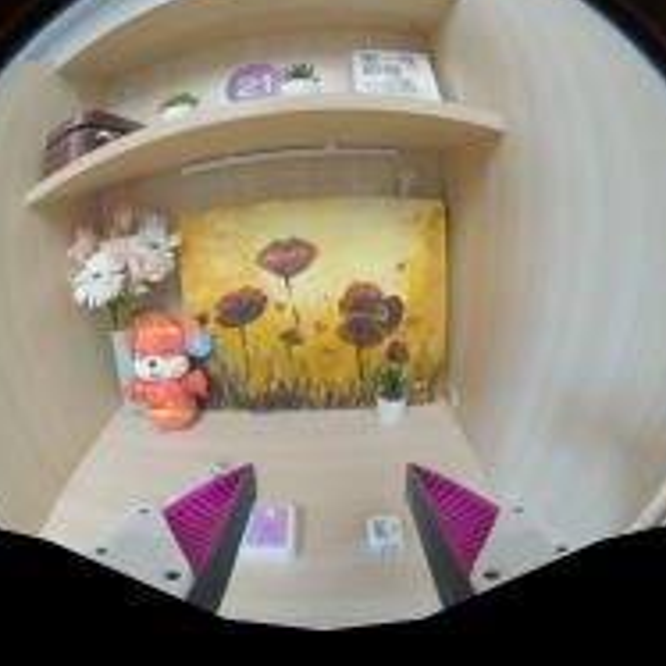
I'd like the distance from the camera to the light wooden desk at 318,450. 50.0 cm
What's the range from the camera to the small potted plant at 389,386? 55.8 cm
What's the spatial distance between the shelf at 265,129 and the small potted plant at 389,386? 47.0 cm
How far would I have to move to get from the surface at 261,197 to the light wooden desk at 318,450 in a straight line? 47.3 cm
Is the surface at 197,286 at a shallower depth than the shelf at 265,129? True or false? false
